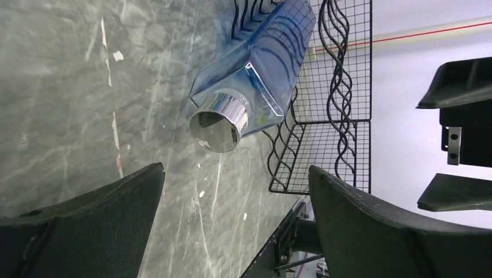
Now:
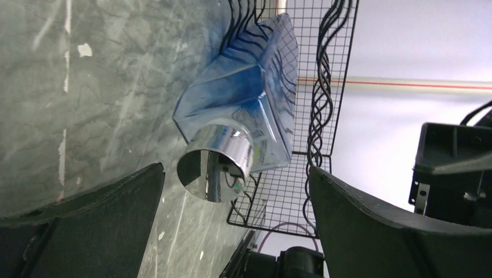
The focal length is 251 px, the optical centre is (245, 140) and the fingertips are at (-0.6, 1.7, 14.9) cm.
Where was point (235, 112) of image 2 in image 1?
[232, 82]
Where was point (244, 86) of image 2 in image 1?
[236, 59]
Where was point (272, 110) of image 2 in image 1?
[260, 76]
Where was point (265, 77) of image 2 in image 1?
[252, 49]
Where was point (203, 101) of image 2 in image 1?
[209, 78]
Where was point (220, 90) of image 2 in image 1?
[220, 67]
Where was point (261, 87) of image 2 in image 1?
[248, 58]
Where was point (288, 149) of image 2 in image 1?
[282, 108]
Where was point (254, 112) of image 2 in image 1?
[245, 79]
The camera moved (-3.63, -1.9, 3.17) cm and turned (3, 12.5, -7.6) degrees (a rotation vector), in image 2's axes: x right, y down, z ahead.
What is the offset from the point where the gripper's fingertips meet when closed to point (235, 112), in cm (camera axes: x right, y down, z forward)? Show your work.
Match in image 1: (232, 82)
Lens distortion: small
Without the rotation = (232, 82) rotated by (-3, -12.5, 7.6) degrees = (183, 89)
Shift in x = 183 - 235 = -52 px
Pixels from centre = 183 - 245 = -62 px
Depth = (focal length * move right - pixels from centre * move ahead) / shift = (251 * (-3.63) - (-62) * 3.17) / (-52) = (-911.13 - (-196.54)) / (-52) = -714.59 / (-52) = 13.7 cm
Right of the camera = (x - centre x) * depth / focal length = (235 - 245) * 13.7 / 251 = -0.5 cm
Down from the camera = (y - centre y) * depth / focal length = (112 - 140) * 13.7 / 251 = -1.5 cm
Offset = (right, down, depth) - fingertips = (-0.5, -1.5, 13.7) - (-0.6, 1.7, 14.9) = (0.1, -3.2, -1.2) cm
If I closed now, would that point be between the fingertips? no
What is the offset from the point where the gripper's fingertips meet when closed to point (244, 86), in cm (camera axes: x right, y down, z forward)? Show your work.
Match in image 1: (236, 59)
Lens distortion: small
Without the rotation = (236, 59) rotated by (-3, -12.5, 7.6) degrees = (191, 67)
Shift in x = 191 - 244 = -53 px
Pixels from centre = 191 - 245 = -54 px
Depth = (focal length * move right - pixels from centre * move ahead) / shift = (251 * (-3.63) - (-54) * 3.17) / (-53) = (-911.13 - (-171.18)) / (-53) = -739.95 / (-53) = 14.0 cm
Right of the camera = (x - centre x) * depth / focal length = (244 - 245) * 14.0 / 251 = -0.1 cm
Down from the camera = (y - centre y) * depth / focal length = (86 - 140) * 14.0 / 251 = -3.0 cm
Offset = (right, down, depth) - fingertips = (-0.1, -3.0, 14.0) - (-0.6, 1.7, 14.9) = (0.5, -4.7, -0.9) cm
If I closed now, would that point be between the fingertips? no
